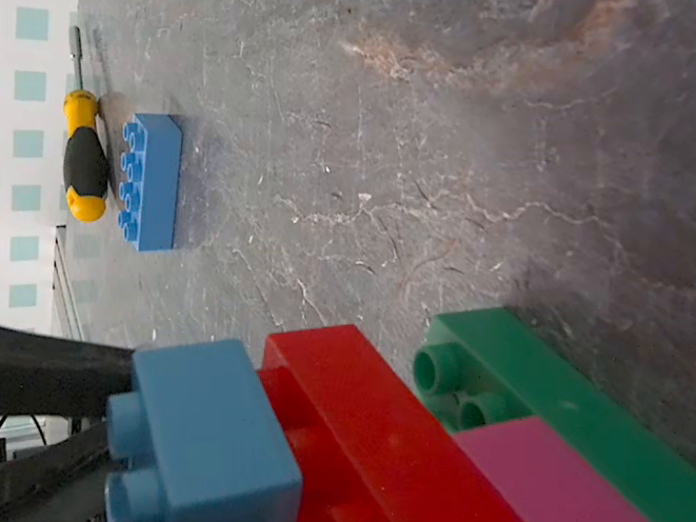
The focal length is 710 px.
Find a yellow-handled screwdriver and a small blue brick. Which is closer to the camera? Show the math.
Yellow-handled screwdriver: at (86, 167), depth ≈ 53.1 cm
Small blue brick: at (199, 444), depth ≈ 10.4 cm
Comparison: 10.4 < 53.1
Answer: small blue brick
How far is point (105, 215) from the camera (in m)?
0.576
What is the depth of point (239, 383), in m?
0.115
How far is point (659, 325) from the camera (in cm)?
12.5
